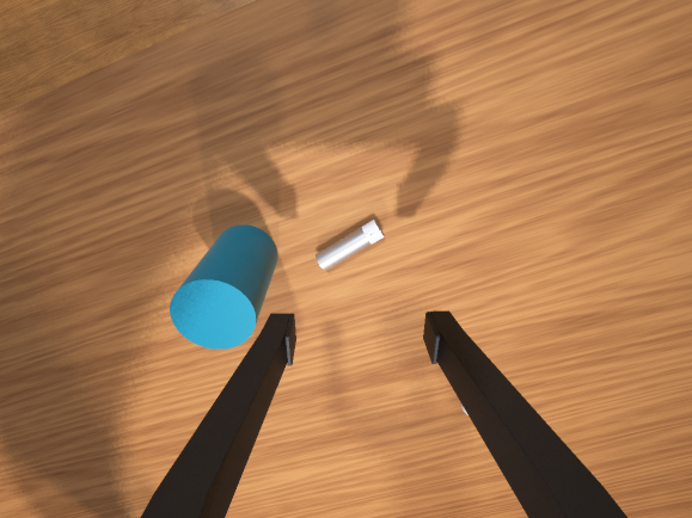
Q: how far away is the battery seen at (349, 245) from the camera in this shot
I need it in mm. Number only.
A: 245
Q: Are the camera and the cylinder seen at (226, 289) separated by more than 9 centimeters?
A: Yes
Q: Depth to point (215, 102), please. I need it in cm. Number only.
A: 21.4
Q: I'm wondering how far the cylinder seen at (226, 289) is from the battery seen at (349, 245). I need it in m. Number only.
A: 0.093
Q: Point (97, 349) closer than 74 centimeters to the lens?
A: Yes
